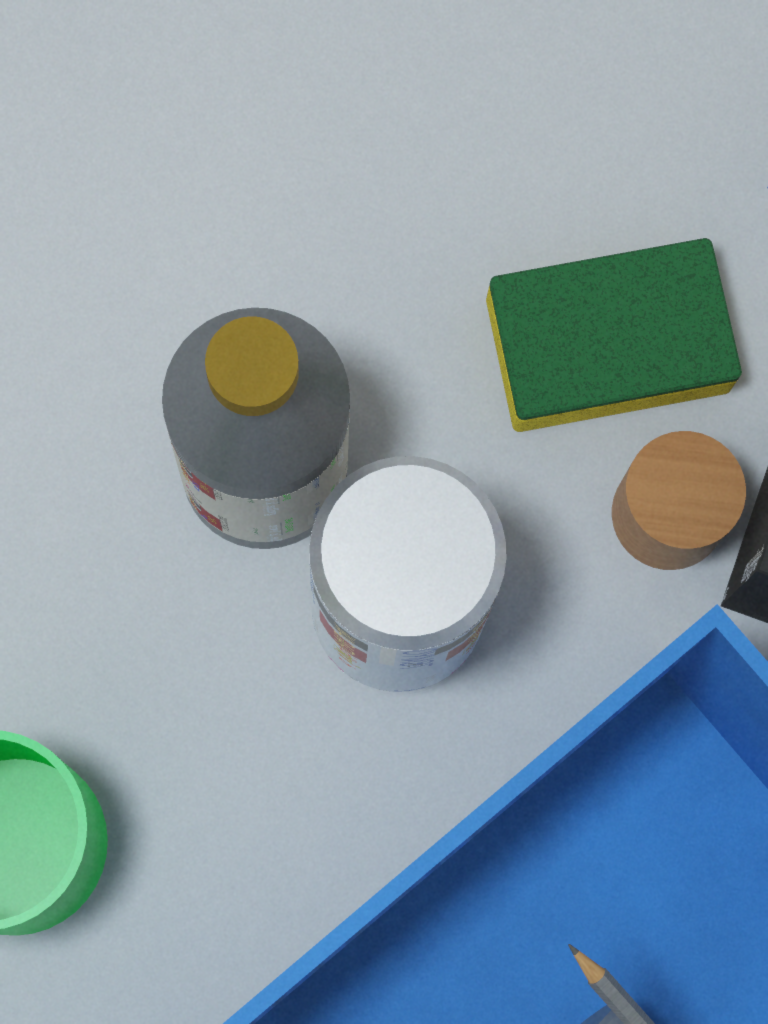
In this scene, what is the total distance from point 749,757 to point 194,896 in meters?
0.213

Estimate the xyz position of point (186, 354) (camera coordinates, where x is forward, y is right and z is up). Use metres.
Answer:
(0.812, -0.067, 0.053)

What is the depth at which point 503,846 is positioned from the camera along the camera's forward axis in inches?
35.38

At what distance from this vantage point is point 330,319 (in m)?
0.940

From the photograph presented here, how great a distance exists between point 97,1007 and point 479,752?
0.560 feet

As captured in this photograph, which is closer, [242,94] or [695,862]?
[695,862]

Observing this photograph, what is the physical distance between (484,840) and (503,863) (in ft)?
0.036

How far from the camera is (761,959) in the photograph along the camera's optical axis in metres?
0.893

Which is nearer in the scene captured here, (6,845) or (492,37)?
(6,845)

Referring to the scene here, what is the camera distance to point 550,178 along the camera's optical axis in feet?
3.129

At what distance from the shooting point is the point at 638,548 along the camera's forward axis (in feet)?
2.977

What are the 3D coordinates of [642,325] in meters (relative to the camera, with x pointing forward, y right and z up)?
(0.914, 0.099, 0.071)

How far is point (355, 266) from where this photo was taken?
37.19 inches

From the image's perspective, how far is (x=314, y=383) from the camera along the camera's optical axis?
800 mm

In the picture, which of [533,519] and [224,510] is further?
[533,519]

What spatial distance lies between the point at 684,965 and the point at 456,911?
0.285 feet

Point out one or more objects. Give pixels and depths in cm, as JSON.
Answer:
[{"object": "bottle", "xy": [258, 424], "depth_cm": 78.9}, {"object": "can", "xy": [404, 571], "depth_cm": 79.7}]

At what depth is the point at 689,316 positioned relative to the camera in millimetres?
916
